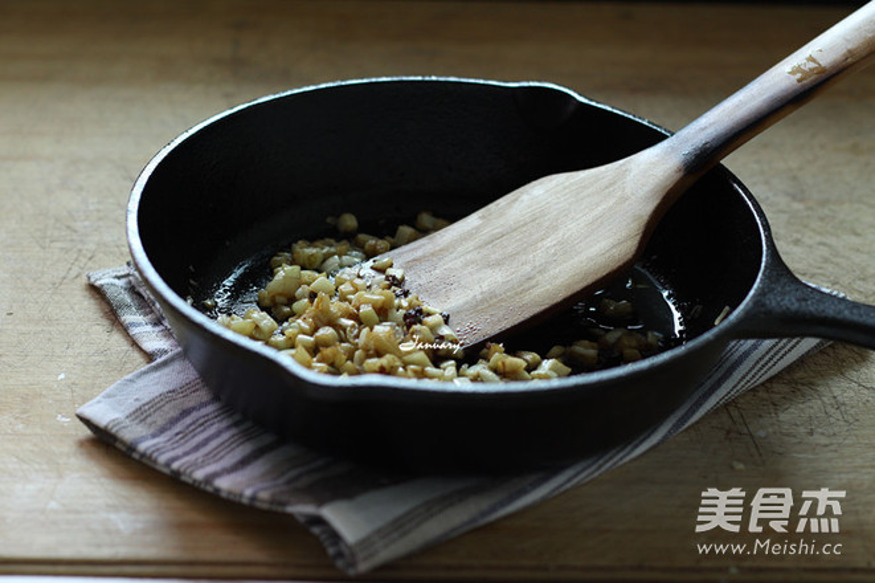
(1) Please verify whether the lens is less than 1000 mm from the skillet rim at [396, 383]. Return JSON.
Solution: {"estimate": true}
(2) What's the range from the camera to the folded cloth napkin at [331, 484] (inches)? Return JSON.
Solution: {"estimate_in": 20.0}
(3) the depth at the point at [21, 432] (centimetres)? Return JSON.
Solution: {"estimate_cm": 54.6}
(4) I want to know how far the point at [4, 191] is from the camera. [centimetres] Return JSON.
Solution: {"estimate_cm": 69.5}
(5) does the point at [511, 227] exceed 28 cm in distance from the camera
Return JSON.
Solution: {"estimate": true}
